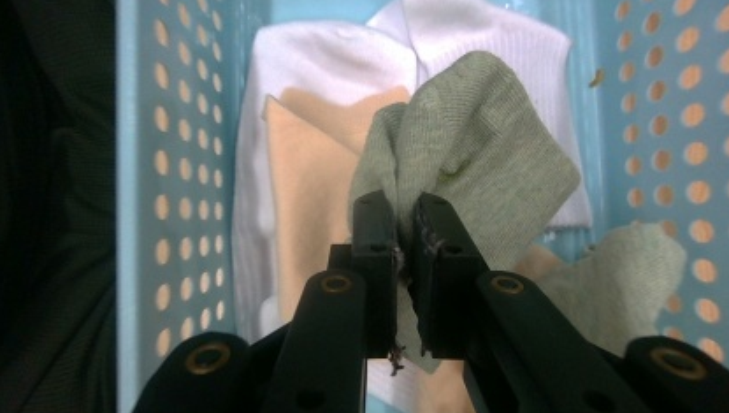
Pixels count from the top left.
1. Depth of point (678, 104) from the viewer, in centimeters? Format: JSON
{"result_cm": 15.6}
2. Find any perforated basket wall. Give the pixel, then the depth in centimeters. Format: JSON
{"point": [684, 129], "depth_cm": 15.4}
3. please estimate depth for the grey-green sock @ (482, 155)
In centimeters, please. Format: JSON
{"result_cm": 11.9}
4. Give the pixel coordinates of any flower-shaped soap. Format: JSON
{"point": null}
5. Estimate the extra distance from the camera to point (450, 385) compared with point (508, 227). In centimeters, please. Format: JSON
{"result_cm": 5.7}
